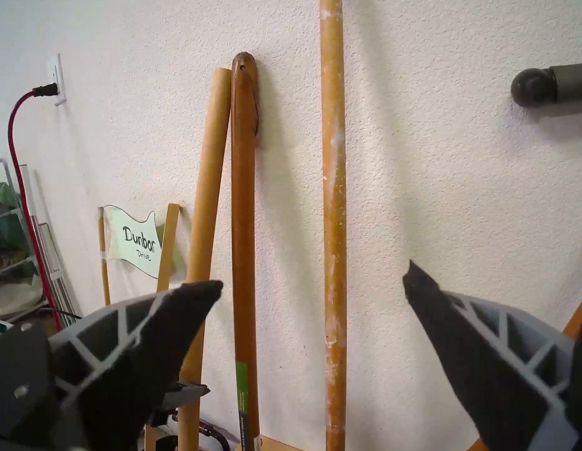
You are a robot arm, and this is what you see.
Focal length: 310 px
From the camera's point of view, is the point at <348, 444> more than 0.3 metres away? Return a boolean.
True
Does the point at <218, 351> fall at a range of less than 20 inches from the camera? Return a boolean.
False
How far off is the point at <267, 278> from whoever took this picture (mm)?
Around 516 millimetres.
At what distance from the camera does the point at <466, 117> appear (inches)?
Around 11.8 inches.
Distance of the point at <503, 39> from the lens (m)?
Around 0.256 metres.
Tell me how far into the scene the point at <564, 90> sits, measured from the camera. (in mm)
Around 212 millimetres.
